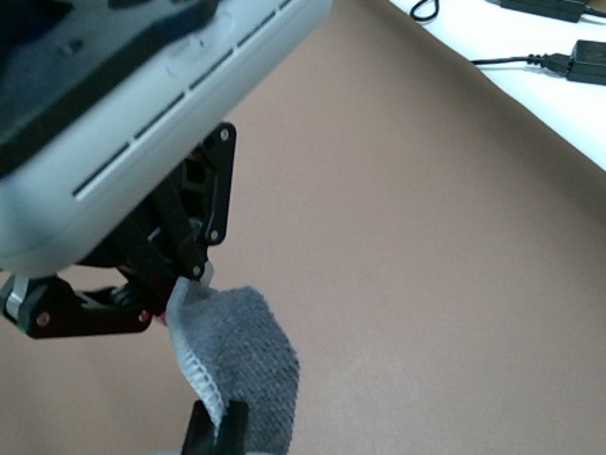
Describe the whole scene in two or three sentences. A black robotic gripper attached to a pale, rounded housing holds a piece of grey fabric with a light stitched edge over a plain brown surface. Another pair of black gripper tips touches the fabric at the bottom of the view. In the upper right corner, black cables and adapters lie on a white surface.
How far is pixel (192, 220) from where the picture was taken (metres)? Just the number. 0.201
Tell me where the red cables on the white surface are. The cables on the white surface in the upper right are black, not red.
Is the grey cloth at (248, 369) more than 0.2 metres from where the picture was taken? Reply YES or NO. NO
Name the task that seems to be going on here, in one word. Folding
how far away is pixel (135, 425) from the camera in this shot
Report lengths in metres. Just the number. 0.481
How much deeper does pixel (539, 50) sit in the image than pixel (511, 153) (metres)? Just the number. 0.098
